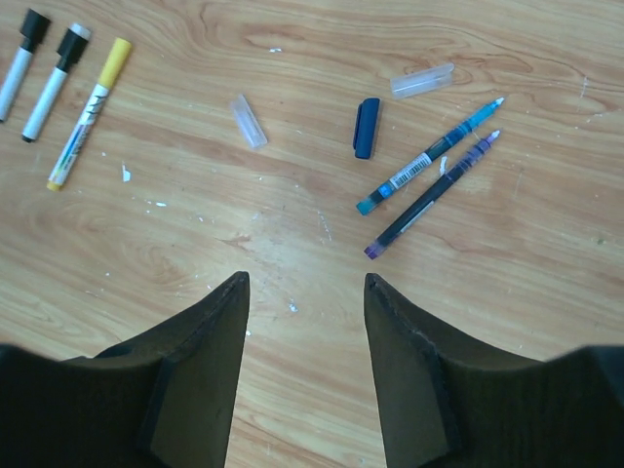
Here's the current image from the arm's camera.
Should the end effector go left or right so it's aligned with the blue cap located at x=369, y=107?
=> Right.
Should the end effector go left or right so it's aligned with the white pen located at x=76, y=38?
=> Left.
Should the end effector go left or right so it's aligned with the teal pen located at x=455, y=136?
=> Right.
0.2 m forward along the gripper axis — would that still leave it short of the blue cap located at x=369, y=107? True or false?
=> False.
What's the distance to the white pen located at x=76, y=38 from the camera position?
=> 0.312 m.
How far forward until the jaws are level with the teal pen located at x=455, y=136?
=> 0.131 m.
